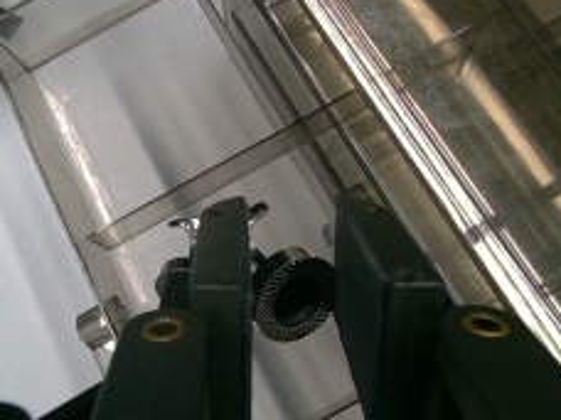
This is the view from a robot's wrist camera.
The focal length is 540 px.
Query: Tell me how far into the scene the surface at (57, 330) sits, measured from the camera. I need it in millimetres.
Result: 221 mm
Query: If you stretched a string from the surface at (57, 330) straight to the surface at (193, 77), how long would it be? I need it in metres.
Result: 0.130 m
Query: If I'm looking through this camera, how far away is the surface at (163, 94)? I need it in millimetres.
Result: 250 mm
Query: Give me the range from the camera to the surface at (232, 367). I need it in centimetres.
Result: 7.4 cm
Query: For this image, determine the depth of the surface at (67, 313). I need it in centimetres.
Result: 22.3 cm
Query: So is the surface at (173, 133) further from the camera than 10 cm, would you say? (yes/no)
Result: Yes
